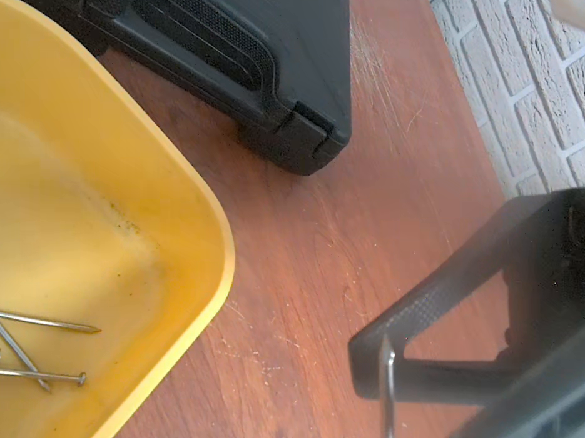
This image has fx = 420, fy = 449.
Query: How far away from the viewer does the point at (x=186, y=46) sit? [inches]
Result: About 12.1 in
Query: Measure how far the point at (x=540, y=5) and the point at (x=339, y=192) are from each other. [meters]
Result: About 0.519 m
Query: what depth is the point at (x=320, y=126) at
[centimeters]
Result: About 33.3 cm
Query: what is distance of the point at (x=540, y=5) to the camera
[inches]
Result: About 25.6 in
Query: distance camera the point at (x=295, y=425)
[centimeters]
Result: About 28.1 cm
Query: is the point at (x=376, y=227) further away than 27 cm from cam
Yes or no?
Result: Yes
